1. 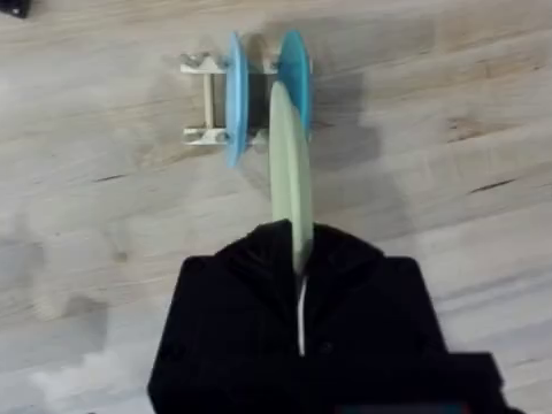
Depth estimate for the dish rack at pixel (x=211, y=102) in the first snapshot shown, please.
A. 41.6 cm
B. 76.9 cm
A

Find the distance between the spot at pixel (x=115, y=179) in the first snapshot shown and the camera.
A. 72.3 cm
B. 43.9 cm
B

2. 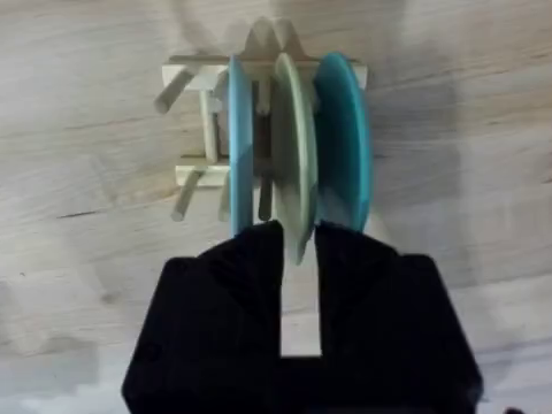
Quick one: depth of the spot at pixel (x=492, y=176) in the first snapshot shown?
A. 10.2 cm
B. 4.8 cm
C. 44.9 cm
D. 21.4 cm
C

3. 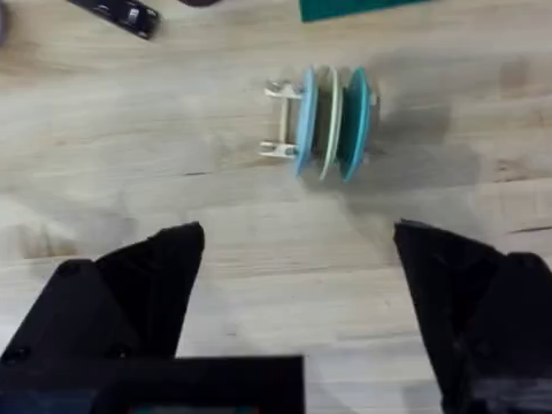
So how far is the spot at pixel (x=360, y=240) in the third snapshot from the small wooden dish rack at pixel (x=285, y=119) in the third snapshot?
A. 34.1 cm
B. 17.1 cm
B

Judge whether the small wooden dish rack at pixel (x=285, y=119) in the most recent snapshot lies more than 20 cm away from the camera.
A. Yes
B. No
A

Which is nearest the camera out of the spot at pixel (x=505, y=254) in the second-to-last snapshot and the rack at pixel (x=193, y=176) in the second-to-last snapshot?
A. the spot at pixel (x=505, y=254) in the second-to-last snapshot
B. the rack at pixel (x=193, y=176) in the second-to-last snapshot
B

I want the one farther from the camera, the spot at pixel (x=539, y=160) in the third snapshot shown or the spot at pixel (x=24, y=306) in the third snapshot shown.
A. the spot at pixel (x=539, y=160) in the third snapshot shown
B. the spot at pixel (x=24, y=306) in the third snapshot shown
B

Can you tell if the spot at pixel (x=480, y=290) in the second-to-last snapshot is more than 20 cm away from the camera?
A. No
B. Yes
B

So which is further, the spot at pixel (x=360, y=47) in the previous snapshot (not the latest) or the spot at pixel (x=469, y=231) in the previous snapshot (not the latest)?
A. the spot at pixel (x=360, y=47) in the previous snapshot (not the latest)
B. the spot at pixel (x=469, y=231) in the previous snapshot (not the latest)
B

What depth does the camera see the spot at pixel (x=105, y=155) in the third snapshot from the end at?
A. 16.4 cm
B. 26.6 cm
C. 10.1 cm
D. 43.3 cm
D

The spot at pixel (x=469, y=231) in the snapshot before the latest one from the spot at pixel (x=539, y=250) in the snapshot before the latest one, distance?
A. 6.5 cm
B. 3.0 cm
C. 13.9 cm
A

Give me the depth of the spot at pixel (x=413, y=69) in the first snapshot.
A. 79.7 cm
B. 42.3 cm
B

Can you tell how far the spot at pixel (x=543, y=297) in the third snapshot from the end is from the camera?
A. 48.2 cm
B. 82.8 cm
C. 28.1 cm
A

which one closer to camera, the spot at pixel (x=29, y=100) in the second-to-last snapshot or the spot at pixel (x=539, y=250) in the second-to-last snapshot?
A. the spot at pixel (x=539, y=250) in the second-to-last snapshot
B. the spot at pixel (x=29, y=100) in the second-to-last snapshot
B

